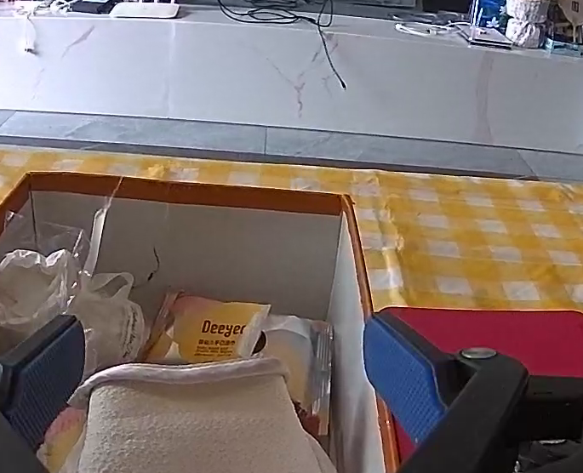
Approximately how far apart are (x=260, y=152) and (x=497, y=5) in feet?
3.121

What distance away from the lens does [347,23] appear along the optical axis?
1.843 m

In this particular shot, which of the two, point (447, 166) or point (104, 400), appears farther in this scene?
point (447, 166)

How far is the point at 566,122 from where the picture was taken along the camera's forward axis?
191.0 cm

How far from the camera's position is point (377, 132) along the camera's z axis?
191.4cm

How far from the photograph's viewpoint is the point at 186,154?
5.586 ft

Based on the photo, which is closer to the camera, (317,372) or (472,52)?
(317,372)

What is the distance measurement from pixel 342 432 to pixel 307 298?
4.98 inches

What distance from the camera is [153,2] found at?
187.9cm

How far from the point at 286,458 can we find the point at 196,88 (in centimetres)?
168.3

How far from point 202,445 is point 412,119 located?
174.5 centimetres

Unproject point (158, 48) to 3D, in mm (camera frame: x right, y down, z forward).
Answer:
(-383, -545, 1772)

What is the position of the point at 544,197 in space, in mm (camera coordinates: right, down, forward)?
(295, -40, 701)

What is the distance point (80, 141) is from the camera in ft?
5.627

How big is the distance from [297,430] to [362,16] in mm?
1830

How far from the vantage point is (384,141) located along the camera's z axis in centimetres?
189.1

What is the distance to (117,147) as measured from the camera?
1.691 m

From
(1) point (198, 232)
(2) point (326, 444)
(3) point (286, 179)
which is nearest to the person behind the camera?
(2) point (326, 444)

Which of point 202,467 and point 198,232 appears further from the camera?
point 198,232

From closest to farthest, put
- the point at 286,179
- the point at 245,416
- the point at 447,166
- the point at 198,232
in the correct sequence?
the point at 245,416, the point at 198,232, the point at 286,179, the point at 447,166

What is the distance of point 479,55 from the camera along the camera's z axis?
5.907 ft

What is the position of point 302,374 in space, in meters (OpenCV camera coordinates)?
(0.007, 0.082, 0.375)

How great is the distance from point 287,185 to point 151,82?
4.231ft
